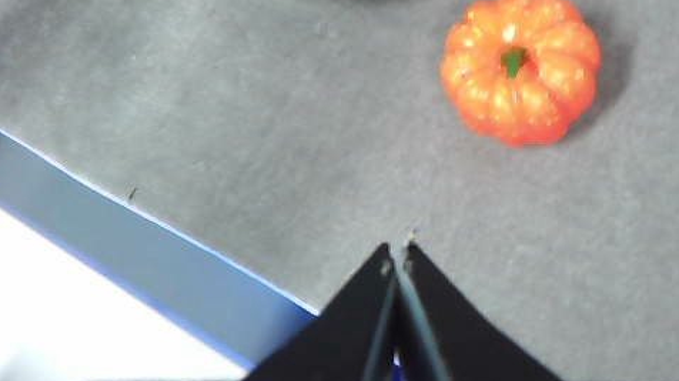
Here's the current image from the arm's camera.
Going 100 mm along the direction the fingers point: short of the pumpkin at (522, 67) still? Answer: yes
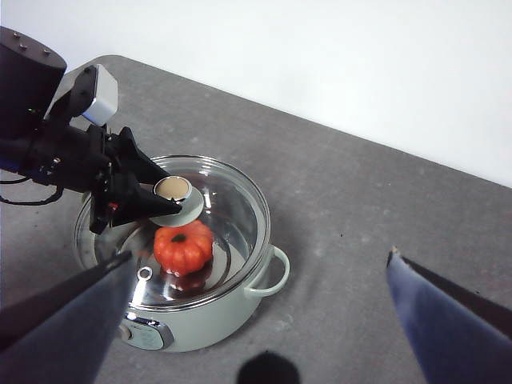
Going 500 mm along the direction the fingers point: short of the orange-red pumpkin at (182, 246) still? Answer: no
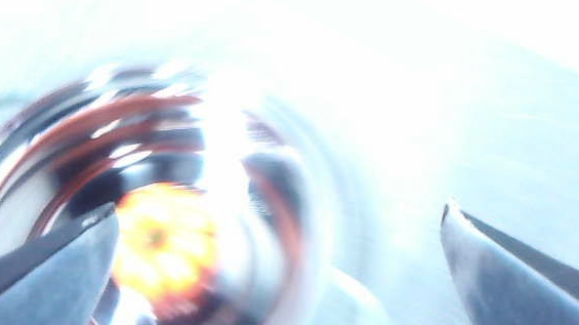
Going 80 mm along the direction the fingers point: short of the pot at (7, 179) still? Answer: yes
